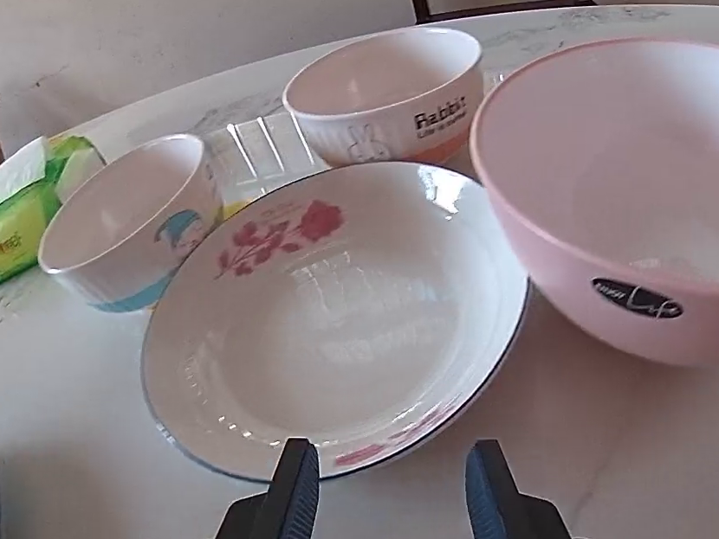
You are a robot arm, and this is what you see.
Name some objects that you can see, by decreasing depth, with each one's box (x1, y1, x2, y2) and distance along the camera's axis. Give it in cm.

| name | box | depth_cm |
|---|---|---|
| clear plastic container | [204, 110, 327, 218] | 37.4 |
| white rabbit bowl | [282, 26, 483, 166] | 31.9 |
| white floral plate | [142, 163, 528, 481] | 24.7 |
| white and blue bowl | [38, 135, 222, 312] | 23.9 |

